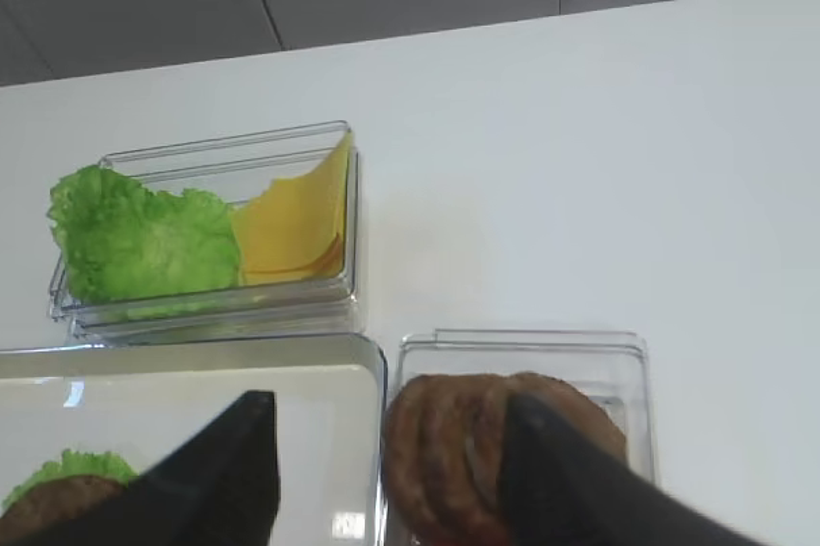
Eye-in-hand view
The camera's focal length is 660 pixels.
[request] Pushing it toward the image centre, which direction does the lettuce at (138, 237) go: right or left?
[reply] right
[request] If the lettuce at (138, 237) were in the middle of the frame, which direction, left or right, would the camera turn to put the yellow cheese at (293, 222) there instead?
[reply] right
